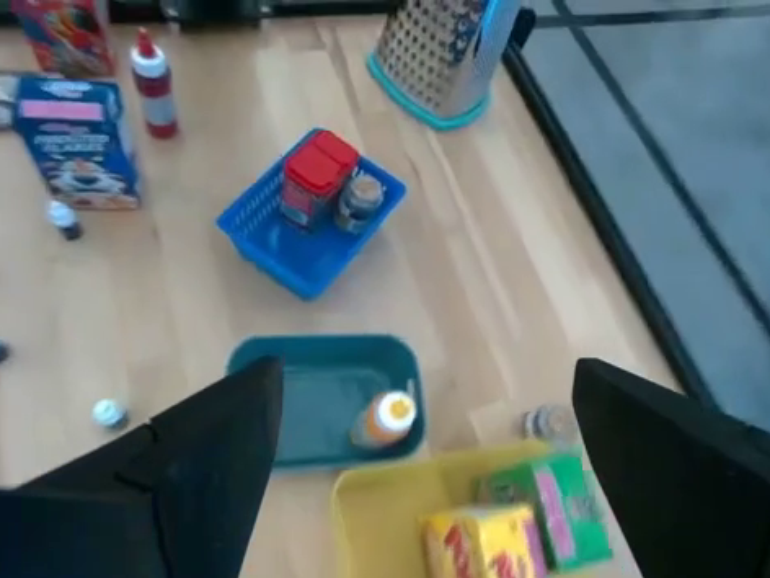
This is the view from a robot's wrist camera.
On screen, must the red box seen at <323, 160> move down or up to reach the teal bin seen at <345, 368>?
down

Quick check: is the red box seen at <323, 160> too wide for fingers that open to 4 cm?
yep

